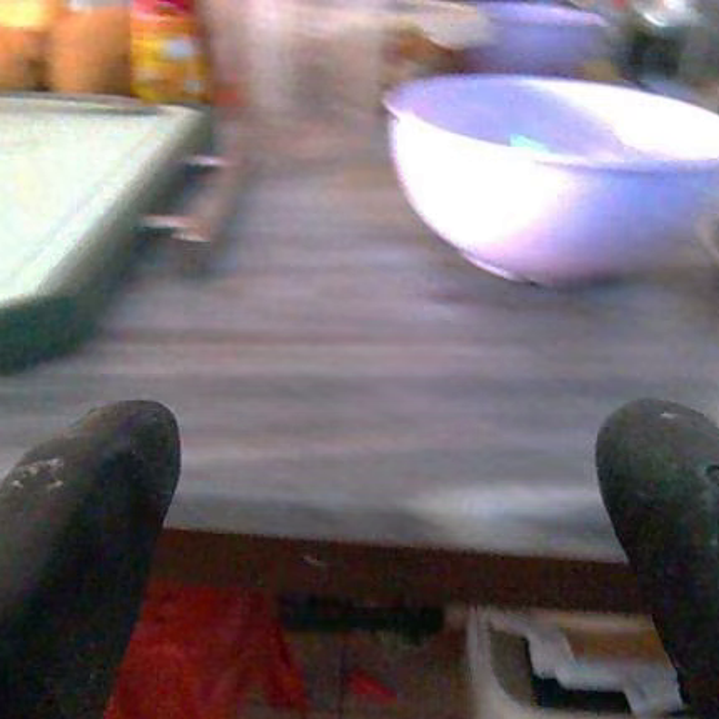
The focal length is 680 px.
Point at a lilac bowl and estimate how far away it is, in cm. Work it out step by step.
Location: (556, 182)
Opposite edges: (397, 174), (717, 189)
Apparent span = √((717 − 397)² + (189 − 174)²) = 320 px
Physical span ≈ 11.4 cm
Depth = focal length × physical span ÷ apparent span = 680 × 11.4 ÷ 320 = 24.2 cm
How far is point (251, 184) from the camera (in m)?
0.36
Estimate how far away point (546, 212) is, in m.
0.23
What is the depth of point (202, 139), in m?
0.40
